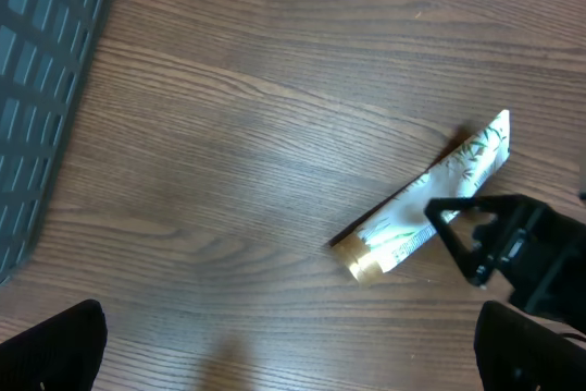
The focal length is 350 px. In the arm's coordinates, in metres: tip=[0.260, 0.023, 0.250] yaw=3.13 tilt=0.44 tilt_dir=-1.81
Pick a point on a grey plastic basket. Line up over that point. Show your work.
Grey plastic basket: pixel (14, 43)
Where the gripper would land: (256, 223)
Error right in the image ~ -0.141 m
Error up in the image ~ 0.118 m
Image right, in the arm's axes = (cos(yaw), sin(yaw)) = (cos(3.13), sin(3.13)) = (-1.000, 0.012)
Image up, in the arm's axes = (-sin(yaw), cos(yaw)) = (-0.012, -1.000)
Move = error right * image right + error up * image up = -0.141 * (-1.000, 0.012) + 0.118 * (-0.012, -1.000) = (0.140, -0.120) m
Goal = tip + move = (0.260, 0.023) + (0.140, -0.120) = (0.400, -0.097) m
Length of the move = sqrt(0.140**2 + (-0.120)**2) = 0.184 m
Already lined up (within 0.02 m)? 0.184 >= 0.02, so no
